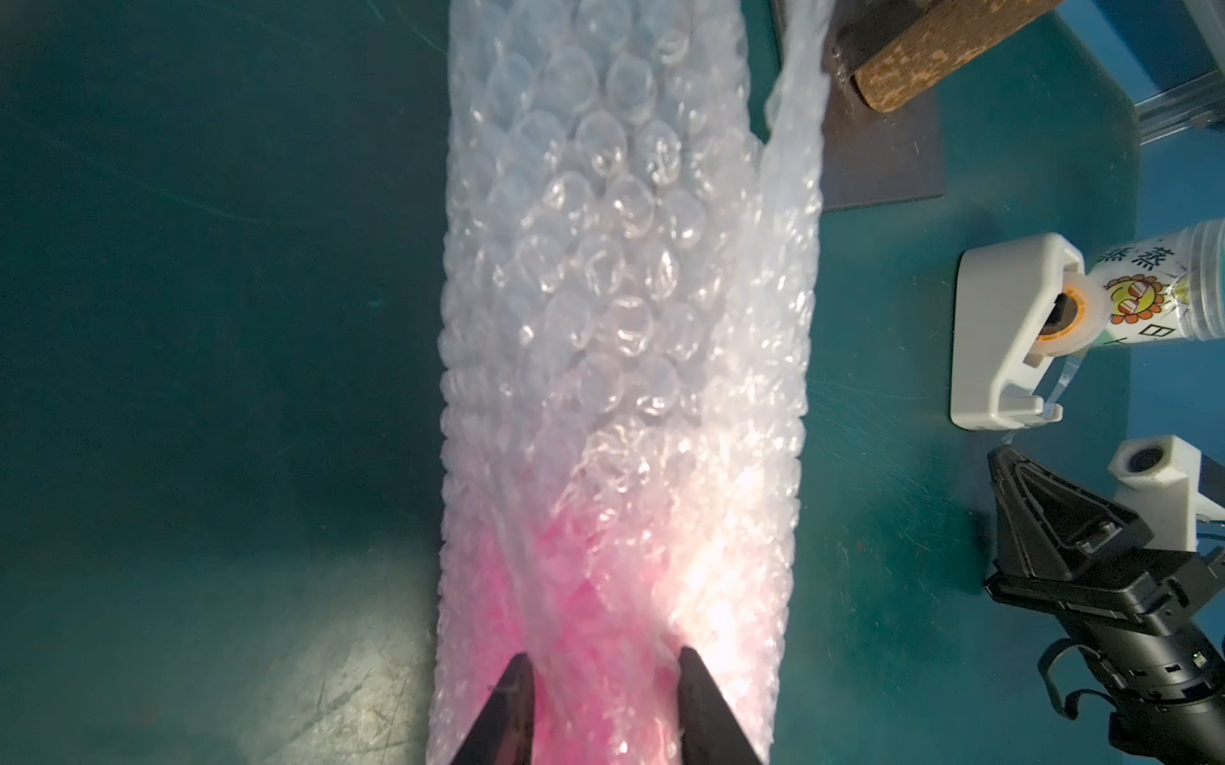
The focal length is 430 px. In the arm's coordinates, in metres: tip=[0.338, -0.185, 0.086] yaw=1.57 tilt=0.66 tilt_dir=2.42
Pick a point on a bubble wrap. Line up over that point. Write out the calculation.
Bubble wrap: at (635, 556)
Where the gripper would land: (608, 633)
Offset right in the image ≈ 0.001 m
Offset up in the image ≈ 0.019 m
Image right, in the arm's axes = (cos(yaw), sin(yaw)) = (cos(1.57), sin(1.57)) = (0.001, 1.000)
Image up, in the arm's axes = (-sin(yaw), cos(yaw)) = (-1.000, 0.001)
Move = offset right * image right + offset up * image up = 0.001 * (0.001, 1.000) + 0.019 * (-1.000, 0.001) = (-0.019, 0.001) m
New position = tip + move = (0.338, -0.185) + (-0.019, 0.001) = (0.319, -0.184) m
Length of the move = sqrt((-0.019)^2 + 0.001^2) = 0.019 m
Lined up to begin with (within 0.02 m)? 0.019 < 0.02, so yes
